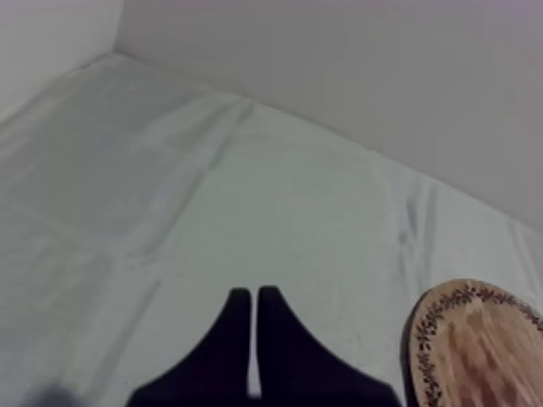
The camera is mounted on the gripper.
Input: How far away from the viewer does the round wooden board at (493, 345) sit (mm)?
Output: Approximately 368 mm
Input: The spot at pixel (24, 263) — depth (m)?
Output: Approximately 0.305 m
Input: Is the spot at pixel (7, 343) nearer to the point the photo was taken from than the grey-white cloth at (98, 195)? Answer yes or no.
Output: Yes
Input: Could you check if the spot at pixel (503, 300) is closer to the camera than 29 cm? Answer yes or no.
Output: No
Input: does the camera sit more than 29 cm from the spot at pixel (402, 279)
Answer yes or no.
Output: Yes
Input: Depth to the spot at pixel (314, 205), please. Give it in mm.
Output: Approximately 478 mm
